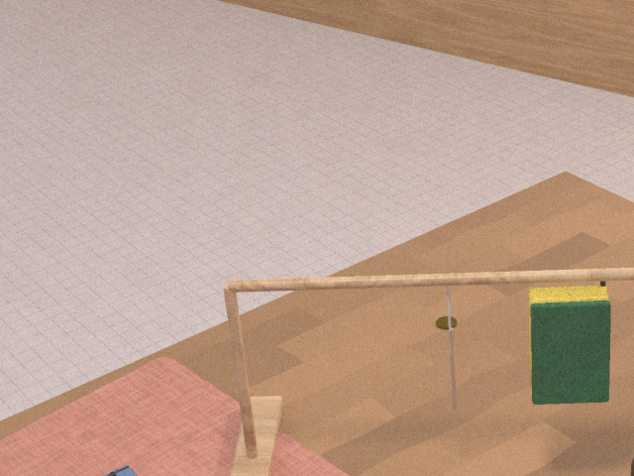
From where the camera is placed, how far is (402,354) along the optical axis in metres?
1.23

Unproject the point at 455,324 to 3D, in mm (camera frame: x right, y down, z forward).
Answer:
(124, 78, 1259)

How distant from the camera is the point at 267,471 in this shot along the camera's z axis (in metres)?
1.09

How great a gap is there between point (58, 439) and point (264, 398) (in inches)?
6.83

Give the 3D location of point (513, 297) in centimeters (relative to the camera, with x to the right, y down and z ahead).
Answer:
(18.1, 5.4, 129.4)

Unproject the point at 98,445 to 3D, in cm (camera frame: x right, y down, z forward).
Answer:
(-17.9, 17.0, 115.2)

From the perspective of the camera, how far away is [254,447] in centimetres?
109.6

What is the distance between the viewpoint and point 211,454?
3.703 feet

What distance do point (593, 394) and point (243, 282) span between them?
0.875 feet

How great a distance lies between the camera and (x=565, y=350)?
1001 mm

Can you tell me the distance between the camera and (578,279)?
995 millimetres

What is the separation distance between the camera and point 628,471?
1068 millimetres

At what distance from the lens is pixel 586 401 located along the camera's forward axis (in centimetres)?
102.2

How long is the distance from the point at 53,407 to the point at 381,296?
31.9cm

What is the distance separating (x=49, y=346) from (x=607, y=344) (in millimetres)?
2006

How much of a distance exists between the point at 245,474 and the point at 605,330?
0.30 meters

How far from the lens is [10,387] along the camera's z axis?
2.74 m
